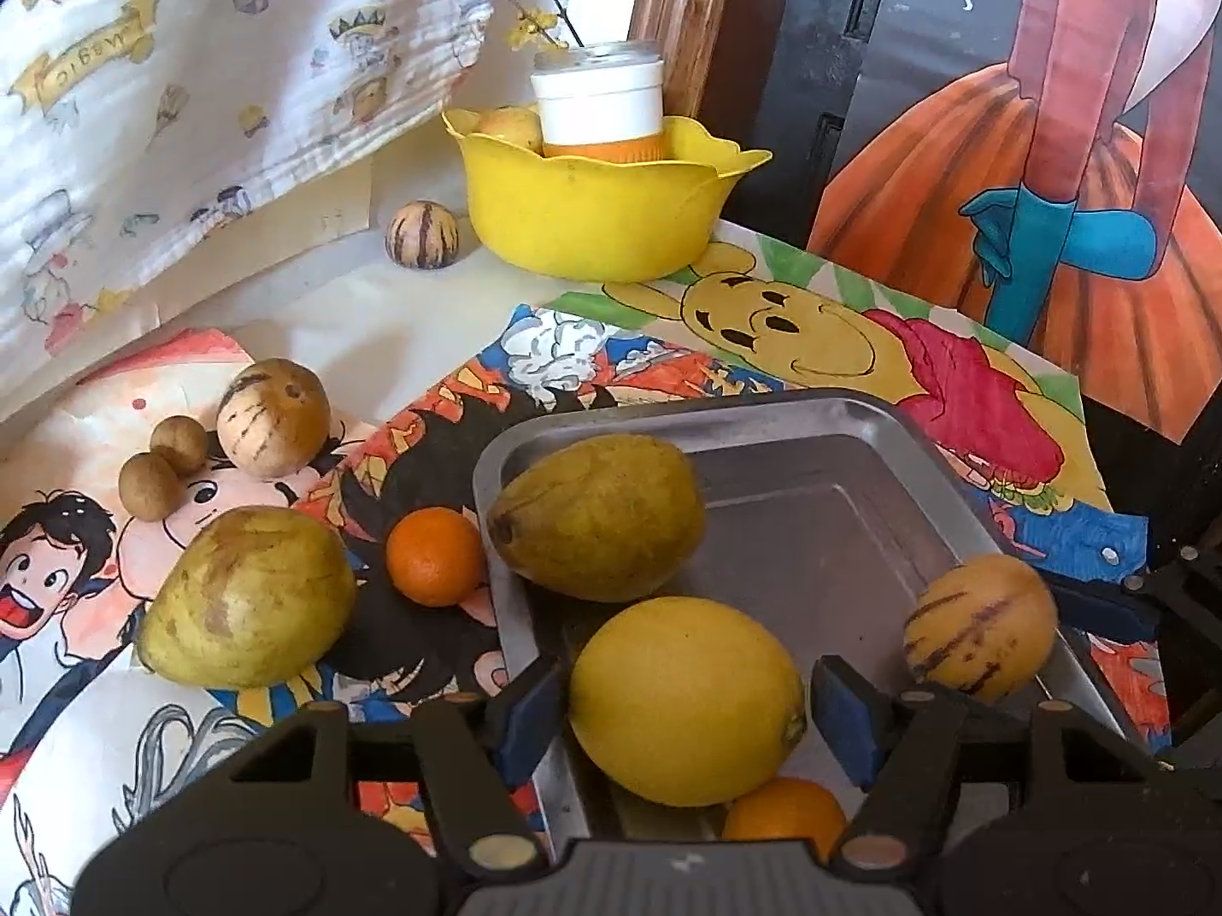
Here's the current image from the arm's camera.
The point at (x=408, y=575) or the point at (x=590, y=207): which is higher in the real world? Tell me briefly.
The one that's higher is the point at (x=590, y=207).

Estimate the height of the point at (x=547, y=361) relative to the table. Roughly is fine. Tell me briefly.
The point at (x=547, y=361) is 0.00 m above the table.

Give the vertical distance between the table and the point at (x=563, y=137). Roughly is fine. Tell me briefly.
Relative to the table, the height of the point at (x=563, y=137) is 0.10 m.

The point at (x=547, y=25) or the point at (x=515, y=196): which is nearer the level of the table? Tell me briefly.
The one that's lower is the point at (x=515, y=196).

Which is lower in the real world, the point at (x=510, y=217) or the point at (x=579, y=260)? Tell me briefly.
Of the point at (x=510, y=217) and the point at (x=579, y=260), the point at (x=579, y=260) is lower.

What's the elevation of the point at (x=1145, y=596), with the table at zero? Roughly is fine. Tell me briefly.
Measured up from the table, the point at (x=1145, y=596) is at 0.07 m.

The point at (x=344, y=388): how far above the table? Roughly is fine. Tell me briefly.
Measured up from the table, the point at (x=344, y=388) is at 0.00 m.

